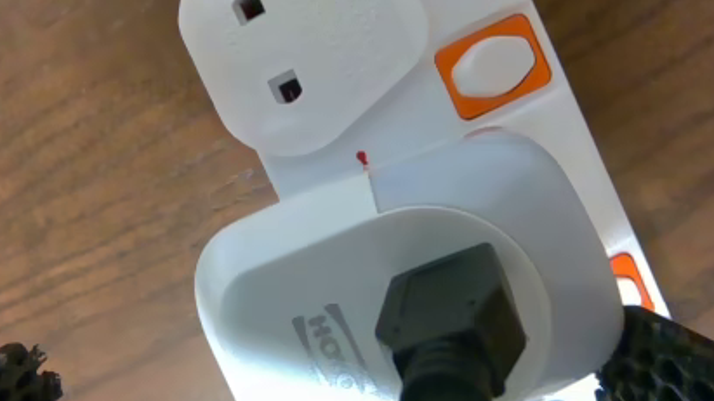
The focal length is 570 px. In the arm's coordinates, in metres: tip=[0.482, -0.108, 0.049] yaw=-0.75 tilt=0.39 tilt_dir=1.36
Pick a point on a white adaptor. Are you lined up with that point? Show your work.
White adaptor: at (367, 40)
Going straight down, the gripper lands at: (300, 373)
Offset right in the image ≈ 0.007 m
Offset up in the image ≈ 0.058 m
Image right, in the arm's axes = (cos(yaw), sin(yaw)) = (cos(-0.75), sin(-0.75)) = (0.732, -0.682)
Image up, in the arm's axes = (-sin(yaw), cos(yaw)) = (0.682, 0.732)
Move = offset right × image right + offset up × image up = 0.007 × (0.732, -0.682) + 0.058 × (0.682, 0.732) = (0.045, 0.038) m
New position = tip + move = (0.482, -0.108) + (0.045, 0.038) = (0.527, -0.070) m
Length of the move = √(0.045² + 0.038²) = 0.059 m
Lined up (within 0.02 m)? 0.059 ≥ 0.02, so no
